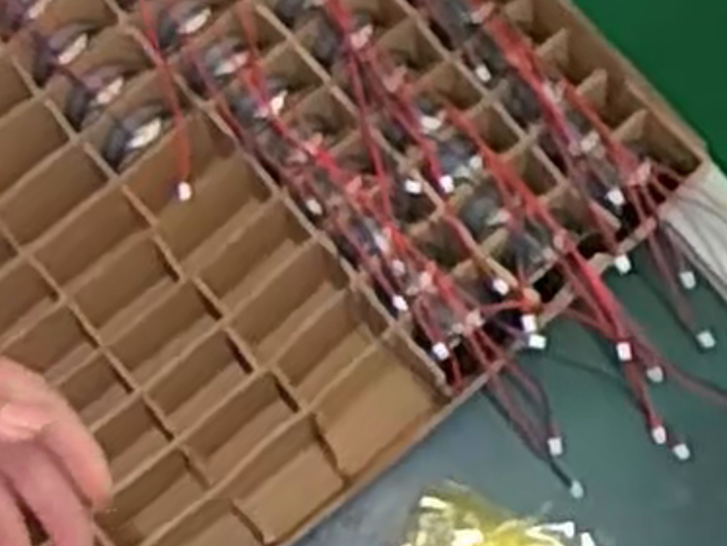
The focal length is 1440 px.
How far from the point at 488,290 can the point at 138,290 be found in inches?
6.69

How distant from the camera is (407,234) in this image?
2.268 feet

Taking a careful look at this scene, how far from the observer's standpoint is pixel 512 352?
2.235ft

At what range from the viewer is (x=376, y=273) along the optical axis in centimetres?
69.1

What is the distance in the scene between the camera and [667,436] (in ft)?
2.36

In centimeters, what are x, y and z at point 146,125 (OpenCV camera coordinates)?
(-10.7, -7.3, 71.1)

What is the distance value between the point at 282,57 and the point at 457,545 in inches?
9.93

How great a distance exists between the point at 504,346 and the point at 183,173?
178mm

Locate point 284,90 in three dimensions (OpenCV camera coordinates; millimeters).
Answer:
(-39, -90, 713)

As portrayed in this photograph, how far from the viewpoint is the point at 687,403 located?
28.25 inches

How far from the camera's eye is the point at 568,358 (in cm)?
69.1

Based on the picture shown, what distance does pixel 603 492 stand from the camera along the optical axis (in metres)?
0.72

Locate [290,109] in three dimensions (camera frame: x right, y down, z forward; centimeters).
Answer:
(-3.6, -8.1, 71.3)

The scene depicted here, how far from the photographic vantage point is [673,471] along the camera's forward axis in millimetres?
721

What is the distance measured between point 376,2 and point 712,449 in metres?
0.28

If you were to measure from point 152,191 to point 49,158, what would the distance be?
0.172ft

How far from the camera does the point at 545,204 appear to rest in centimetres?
69.6

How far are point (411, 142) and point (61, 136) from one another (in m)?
0.17
